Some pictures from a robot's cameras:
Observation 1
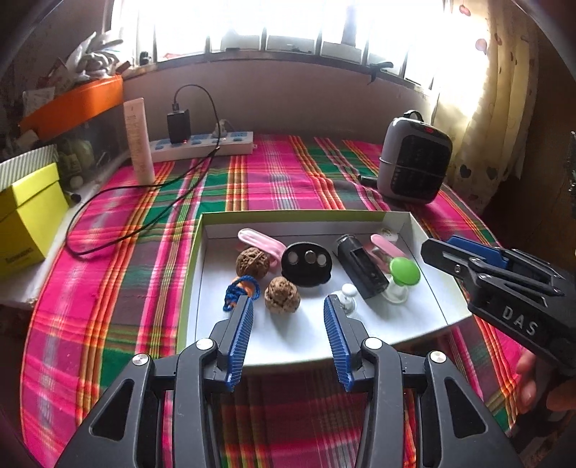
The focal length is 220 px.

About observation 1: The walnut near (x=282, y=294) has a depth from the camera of 6 in.
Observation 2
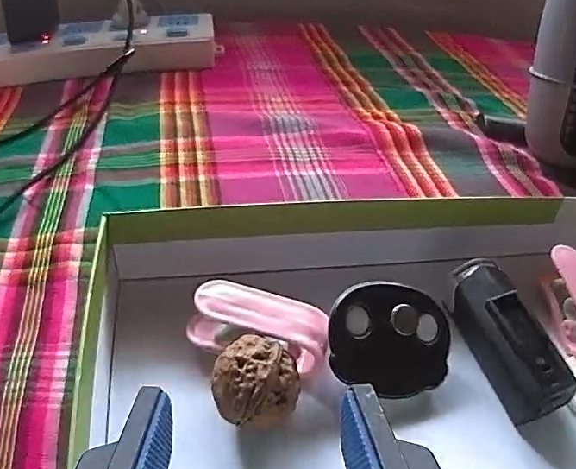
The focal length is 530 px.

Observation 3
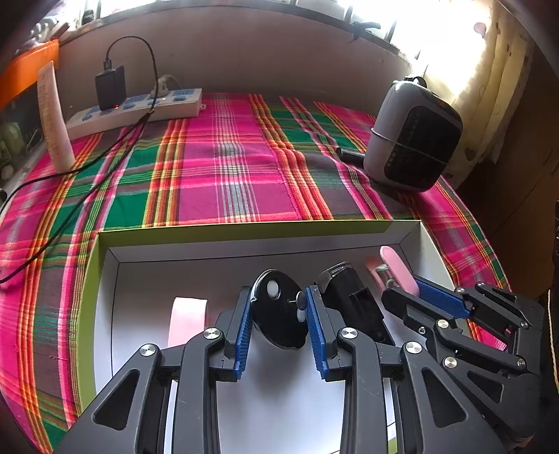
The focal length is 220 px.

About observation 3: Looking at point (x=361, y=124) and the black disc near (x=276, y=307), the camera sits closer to the black disc near (x=276, y=307).
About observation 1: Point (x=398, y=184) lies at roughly 12 in from the camera.
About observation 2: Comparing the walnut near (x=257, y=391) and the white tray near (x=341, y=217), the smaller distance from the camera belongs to the walnut.
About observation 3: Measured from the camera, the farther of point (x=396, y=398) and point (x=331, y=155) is point (x=331, y=155).
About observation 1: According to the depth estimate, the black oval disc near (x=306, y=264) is 8 in from the camera.
